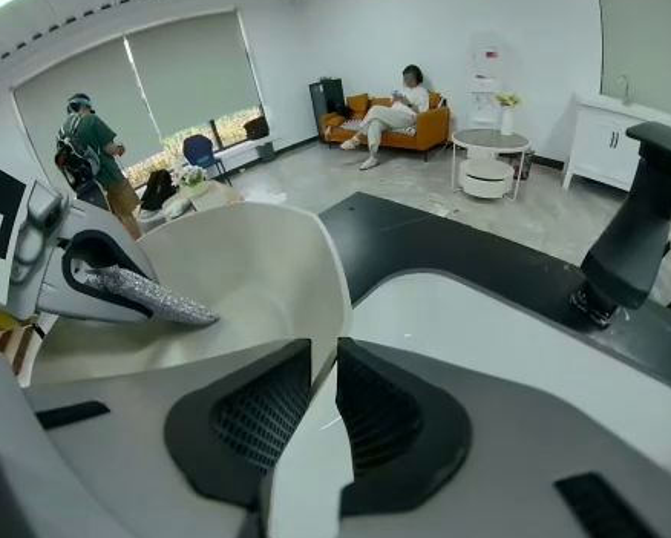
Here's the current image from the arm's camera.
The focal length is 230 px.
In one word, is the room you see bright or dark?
Bright
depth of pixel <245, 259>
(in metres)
0.24
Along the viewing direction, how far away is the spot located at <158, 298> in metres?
0.17
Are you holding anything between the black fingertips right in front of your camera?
No, there is nothing visible between those fingertips.
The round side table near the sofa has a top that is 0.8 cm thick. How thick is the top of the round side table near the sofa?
0.8 cm
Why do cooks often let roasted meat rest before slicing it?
Resting helps the meat keep more of its juices when it is cut.
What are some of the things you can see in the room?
Two people, a sofa, a round table, chairs, window blinds and a white cabinet
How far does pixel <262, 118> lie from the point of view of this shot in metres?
3.16
